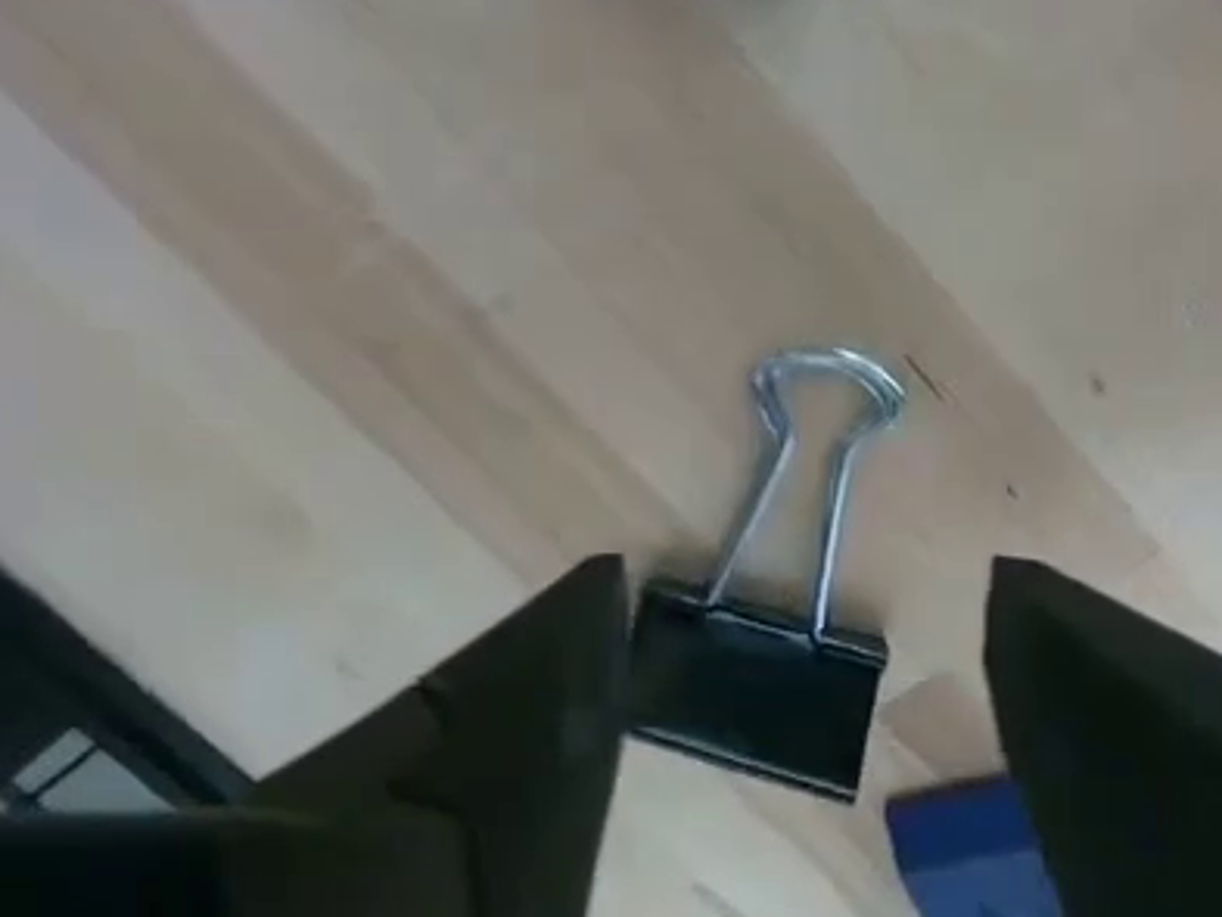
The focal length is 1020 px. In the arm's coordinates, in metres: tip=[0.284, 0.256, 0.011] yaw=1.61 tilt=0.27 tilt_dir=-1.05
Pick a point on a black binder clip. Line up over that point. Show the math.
Black binder clip: at (757, 688)
Spot straight below the gripper: (848, 522)
Gap right in the picture ≈ -0.010 m
Gap up in the picture ≈ -0.021 m
Picture right, in the arm's axes = (cos(yaw), sin(yaw)) = (cos(1.61), sin(1.61)) = (-0.039, 0.999)
Picture up, in the arm's axes = (-sin(yaw), cos(yaw)) = (-0.999, -0.039)
Move = gap right * picture right + gap up * picture up = -0.010 * (-0.039, 0.999) + (-0.021) * (-0.999, -0.039) = (0.021, -0.009) m
Goal = tip + move = (0.284, 0.256) + (0.021, -0.009) = (0.305, 0.247) m
Length of the move = sqrt(0.021^2 + (-0.009)^2) = 0.023 m
Lined up already (within 0.02 m)? 0.023 >= 0.02, so no
